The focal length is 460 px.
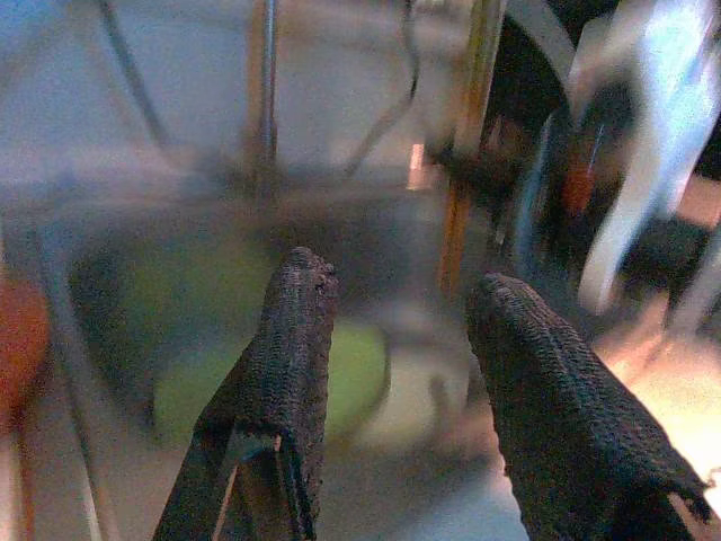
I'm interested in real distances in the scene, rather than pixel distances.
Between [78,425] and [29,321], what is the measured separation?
0.343 feet

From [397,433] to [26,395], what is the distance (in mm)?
286

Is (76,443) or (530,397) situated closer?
(530,397)

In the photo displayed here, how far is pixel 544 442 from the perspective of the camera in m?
0.067

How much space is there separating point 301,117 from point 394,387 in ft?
1.164

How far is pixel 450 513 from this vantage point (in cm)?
17.6

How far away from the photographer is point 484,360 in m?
0.093

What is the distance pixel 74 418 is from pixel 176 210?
0.311 meters

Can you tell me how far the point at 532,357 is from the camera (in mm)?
73

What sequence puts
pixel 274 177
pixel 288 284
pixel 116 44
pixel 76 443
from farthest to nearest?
pixel 274 177 → pixel 116 44 → pixel 76 443 → pixel 288 284

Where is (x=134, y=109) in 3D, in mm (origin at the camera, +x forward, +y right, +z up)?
(455, -227, 168)

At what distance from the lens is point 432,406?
1.437 ft

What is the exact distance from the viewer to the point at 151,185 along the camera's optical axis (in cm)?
49.3

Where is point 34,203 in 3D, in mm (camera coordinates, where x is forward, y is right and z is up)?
(436, -314, 71)

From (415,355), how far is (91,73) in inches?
18.74

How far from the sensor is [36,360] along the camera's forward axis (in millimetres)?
234

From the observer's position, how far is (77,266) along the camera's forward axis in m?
0.354

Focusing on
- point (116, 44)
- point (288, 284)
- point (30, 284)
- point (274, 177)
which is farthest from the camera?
point (274, 177)

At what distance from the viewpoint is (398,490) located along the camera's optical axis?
18.2 centimetres

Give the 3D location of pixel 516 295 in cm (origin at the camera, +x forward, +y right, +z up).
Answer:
(8.8, 3.0, -0.4)

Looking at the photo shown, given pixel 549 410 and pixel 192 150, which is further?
pixel 192 150

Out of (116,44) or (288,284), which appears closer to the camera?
(288,284)

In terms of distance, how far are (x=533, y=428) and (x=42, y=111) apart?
0.500 m
